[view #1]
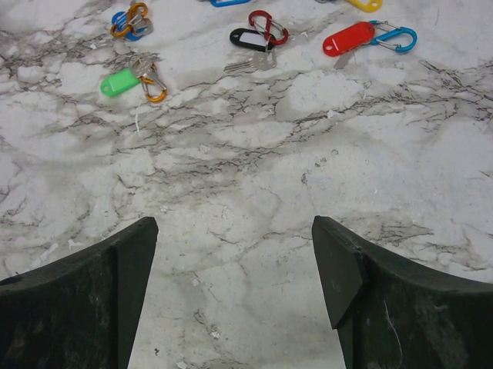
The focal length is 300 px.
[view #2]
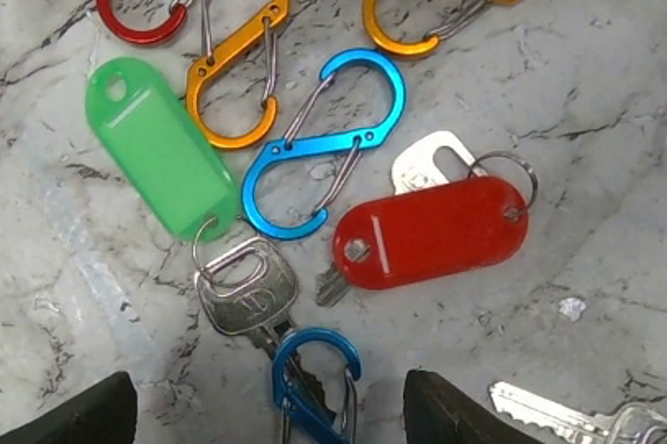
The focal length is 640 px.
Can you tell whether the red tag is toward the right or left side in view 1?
right
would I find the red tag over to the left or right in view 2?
right
